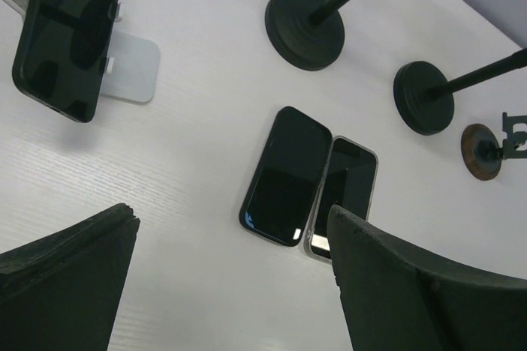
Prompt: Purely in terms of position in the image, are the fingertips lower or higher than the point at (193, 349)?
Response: higher

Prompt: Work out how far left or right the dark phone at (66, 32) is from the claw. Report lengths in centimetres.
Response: left 11.4

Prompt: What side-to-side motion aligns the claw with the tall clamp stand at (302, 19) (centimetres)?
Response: right 7.7

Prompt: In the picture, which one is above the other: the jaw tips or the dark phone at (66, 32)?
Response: the dark phone at (66, 32)

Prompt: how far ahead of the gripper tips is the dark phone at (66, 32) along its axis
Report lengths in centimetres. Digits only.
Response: 12.9

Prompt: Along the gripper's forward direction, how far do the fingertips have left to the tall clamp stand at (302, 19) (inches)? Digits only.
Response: 12.3

